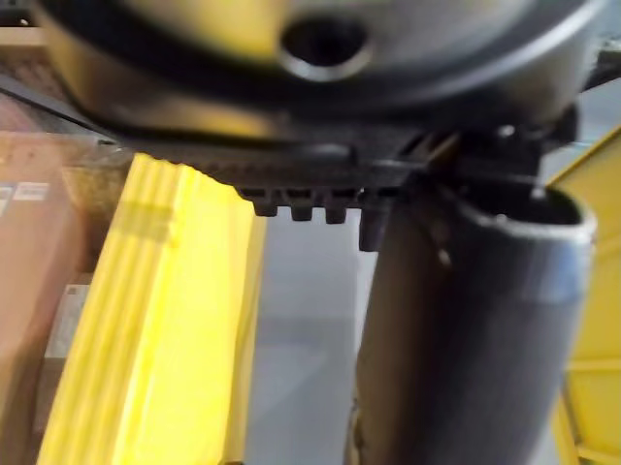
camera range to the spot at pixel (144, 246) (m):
0.22
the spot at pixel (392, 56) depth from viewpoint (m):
0.04
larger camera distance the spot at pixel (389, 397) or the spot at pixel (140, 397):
spot at pixel (140, 397)
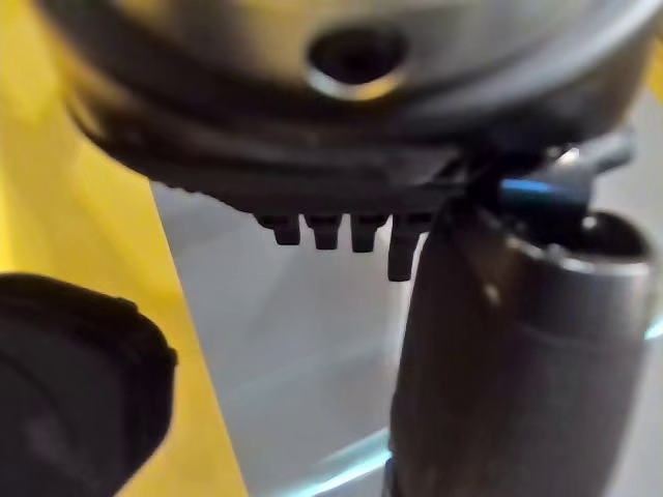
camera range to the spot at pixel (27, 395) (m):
0.11
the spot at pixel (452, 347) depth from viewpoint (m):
0.05
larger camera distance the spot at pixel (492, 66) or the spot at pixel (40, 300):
spot at pixel (40, 300)
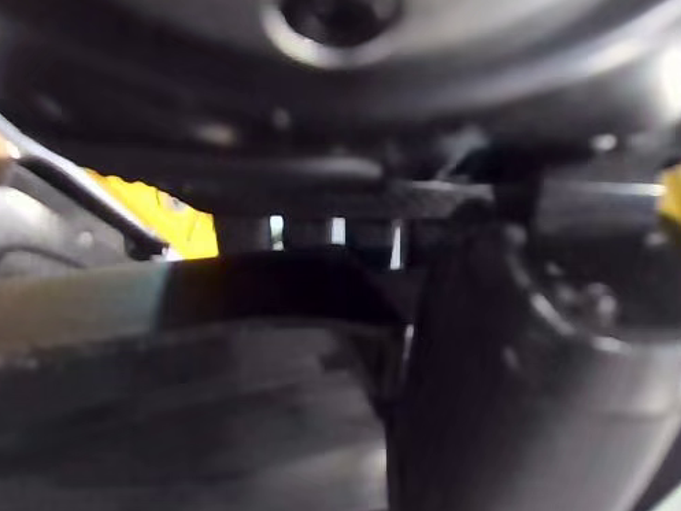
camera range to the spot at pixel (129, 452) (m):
0.08
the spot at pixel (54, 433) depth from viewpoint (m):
0.08
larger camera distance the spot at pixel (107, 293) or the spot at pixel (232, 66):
spot at pixel (107, 293)
